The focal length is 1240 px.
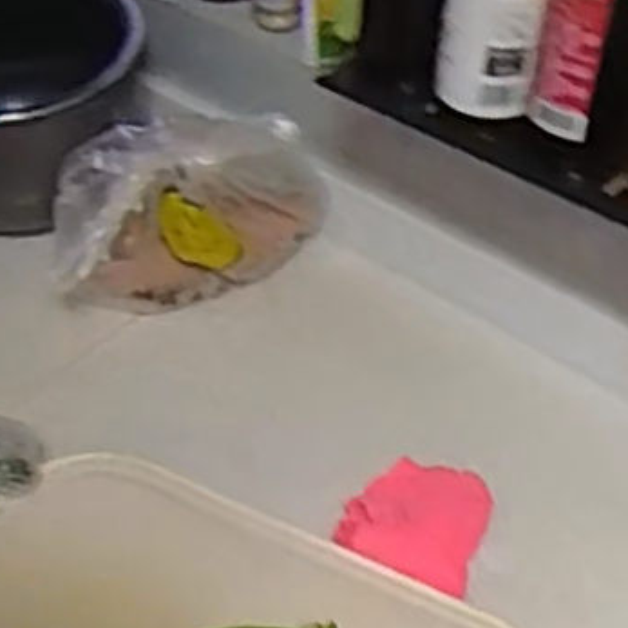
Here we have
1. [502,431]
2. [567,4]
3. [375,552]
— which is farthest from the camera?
[502,431]

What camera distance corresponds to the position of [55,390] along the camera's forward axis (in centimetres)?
98.1

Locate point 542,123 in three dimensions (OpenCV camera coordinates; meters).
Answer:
(0.136, -0.113, 0.752)

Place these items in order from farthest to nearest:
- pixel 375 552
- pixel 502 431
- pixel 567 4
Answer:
pixel 502 431, pixel 375 552, pixel 567 4

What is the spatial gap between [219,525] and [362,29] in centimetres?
33.9

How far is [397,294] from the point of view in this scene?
38.93 inches

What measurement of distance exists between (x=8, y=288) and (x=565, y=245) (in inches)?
17.81

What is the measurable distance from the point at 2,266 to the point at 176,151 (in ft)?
0.699

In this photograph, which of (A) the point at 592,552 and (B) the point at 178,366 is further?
(B) the point at 178,366

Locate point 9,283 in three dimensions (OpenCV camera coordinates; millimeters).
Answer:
(-252, -25, 1026)

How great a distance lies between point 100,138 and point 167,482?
0.260 m

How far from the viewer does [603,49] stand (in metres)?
0.695

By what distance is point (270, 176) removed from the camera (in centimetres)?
98.7

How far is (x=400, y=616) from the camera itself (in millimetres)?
763

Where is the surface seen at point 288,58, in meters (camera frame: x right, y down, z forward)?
(-0.021, -0.205, 1.015)

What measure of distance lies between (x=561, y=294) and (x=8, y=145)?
0.444 meters

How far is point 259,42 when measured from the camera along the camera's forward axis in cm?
102.7

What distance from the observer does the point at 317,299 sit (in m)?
0.996

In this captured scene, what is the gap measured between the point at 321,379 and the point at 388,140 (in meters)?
0.190

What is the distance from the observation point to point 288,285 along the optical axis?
3.287 feet

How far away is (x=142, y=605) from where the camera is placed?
78.2 cm

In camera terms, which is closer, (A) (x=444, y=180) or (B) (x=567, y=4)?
(B) (x=567, y=4)

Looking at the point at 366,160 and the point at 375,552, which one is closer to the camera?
the point at 375,552
